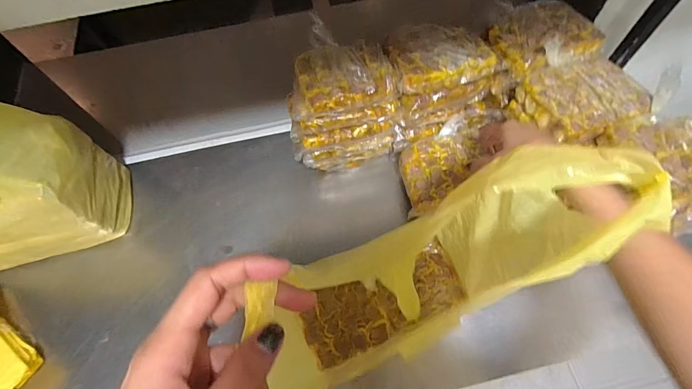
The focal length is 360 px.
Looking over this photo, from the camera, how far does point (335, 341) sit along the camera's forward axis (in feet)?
1.589

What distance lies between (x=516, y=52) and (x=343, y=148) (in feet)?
0.969

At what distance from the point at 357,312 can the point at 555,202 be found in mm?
294

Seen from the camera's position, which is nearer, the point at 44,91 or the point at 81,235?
the point at 81,235

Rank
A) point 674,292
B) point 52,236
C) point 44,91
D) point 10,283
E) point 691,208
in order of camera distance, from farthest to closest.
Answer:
point 44,91, point 10,283, point 52,236, point 691,208, point 674,292

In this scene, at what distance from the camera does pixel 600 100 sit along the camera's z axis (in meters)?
0.481

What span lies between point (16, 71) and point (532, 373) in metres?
1.553

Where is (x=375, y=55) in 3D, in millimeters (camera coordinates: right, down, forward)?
(44, -207, 531)

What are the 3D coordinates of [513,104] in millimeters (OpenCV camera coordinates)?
(252, -135, 536)

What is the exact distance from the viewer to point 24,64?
711 mm

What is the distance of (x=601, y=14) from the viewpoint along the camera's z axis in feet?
2.190

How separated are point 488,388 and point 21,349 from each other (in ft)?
3.902

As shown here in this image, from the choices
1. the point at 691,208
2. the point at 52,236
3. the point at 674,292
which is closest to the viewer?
the point at 674,292

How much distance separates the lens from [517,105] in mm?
530

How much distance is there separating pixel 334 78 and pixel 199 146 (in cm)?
31.9

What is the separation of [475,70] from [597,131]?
7.08 inches

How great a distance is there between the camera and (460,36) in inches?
21.51

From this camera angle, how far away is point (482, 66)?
1.711 ft

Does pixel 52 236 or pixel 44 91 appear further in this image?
pixel 44 91

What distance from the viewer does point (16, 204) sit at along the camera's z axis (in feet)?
1.476

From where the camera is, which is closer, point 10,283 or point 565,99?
point 565,99

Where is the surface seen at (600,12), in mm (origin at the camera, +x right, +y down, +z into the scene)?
(472, -339, 664)

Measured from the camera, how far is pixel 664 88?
45.7cm
